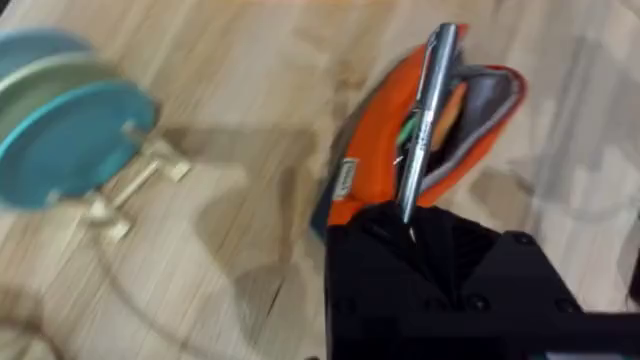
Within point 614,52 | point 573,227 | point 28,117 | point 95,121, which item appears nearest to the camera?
point 28,117

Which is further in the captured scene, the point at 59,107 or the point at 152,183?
the point at 152,183

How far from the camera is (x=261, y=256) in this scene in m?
0.340

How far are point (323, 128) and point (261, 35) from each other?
0.108 meters

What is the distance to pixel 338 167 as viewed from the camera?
36.1 centimetres

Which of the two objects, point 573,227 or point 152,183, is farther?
point 573,227

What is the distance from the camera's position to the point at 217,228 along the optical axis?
0.334 metres

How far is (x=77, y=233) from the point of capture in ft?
1.017

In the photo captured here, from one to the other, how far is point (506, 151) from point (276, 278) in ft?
0.928

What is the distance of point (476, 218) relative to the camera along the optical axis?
38.8 cm

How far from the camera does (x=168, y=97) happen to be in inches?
13.10

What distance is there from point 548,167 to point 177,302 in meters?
0.414

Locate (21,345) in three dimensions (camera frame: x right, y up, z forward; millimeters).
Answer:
(-234, -128, 289)

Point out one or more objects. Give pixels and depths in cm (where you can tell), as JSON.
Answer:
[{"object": "open bag", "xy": [372, 141], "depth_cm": 30.5}, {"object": "silver pen", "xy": [429, 111]}]

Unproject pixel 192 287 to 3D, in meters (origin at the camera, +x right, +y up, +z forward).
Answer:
(-0.111, -0.093, 0.325)

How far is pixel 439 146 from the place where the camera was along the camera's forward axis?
1.165 ft

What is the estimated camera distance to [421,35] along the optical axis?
0.390m

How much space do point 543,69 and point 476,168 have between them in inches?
5.83
